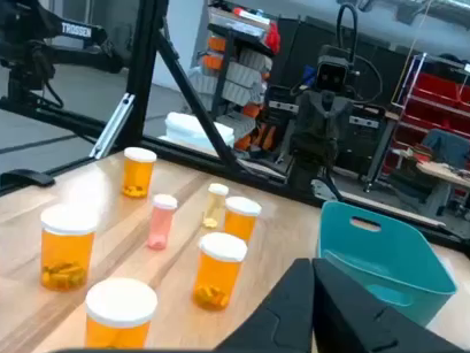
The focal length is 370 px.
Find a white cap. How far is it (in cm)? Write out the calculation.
Location: (122, 300)
Edges: (85, 302), (156, 302)
Span in the image = 156 - 85 = 71 px
Actual span ≈ 4.4 cm
Distance = focal length × actual span / span in the image = 370 × 4.4 / 71 = 22.9 cm
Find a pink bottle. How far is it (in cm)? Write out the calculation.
Location: (164, 201)
Edges: (158, 248), (166, 195)
Span in the image = √((166 - 158)² + (248 - 195)²) = 54 px
Actual span ≈ 6.5 cm
Distance = focal length × actual span / span in the image = 370 × 6.5 / 54 = 44.5 cm
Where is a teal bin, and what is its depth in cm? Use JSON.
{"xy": [375, 246], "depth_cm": 55.2}
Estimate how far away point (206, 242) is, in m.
0.352
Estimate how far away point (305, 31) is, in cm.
344.1
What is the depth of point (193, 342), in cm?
31.9
